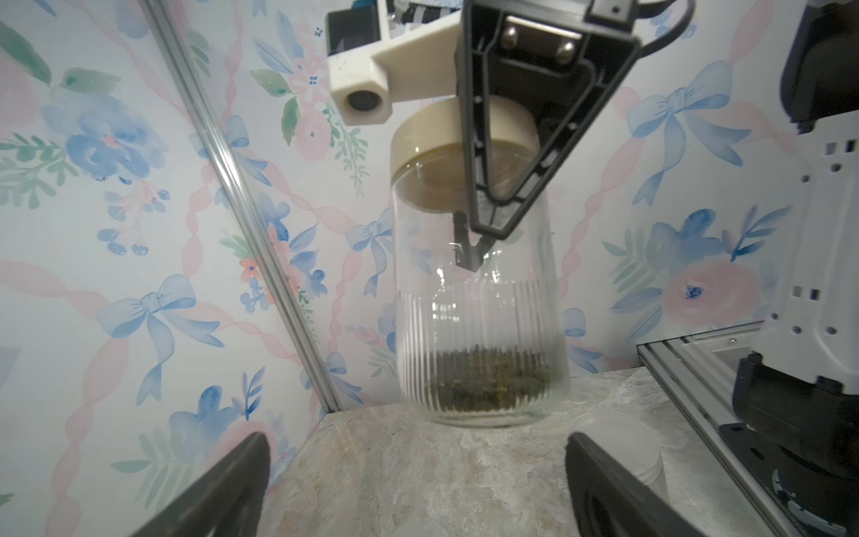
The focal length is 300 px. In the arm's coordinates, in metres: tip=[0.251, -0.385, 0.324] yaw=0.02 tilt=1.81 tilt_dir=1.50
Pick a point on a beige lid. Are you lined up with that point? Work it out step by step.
Beige lid: at (427, 134)
Spot straight below the gripper: below the picture
Offset right in the picture ≈ 0.036 m
Offset up in the picture ≈ 0.066 m
Picture right, in the arm's axes = (cos(yaw), sin(yaw)) = (cos(0.02), sin(0.02)) = (1.000, 0.020)
Picture up, in the arm's axes = (-sin(yaw), cos(yaw)) = (-0.020, 1.000)
Move = offset right × picture right + offset up × picture up = 0.036 × (1.000, 0.020) + 0.066 × (-0.020, 1.000) = (0.035, 0.067) m
Goal = tip + move = (0.251, -0.385) + (0.035, 0.067) = (0.286, -0.318) m
Distance to move = √(0.035² + 0.067²) = 0.076 m
Lined up (within 0.02 m)? 0.076 ≥ 0.02, so no
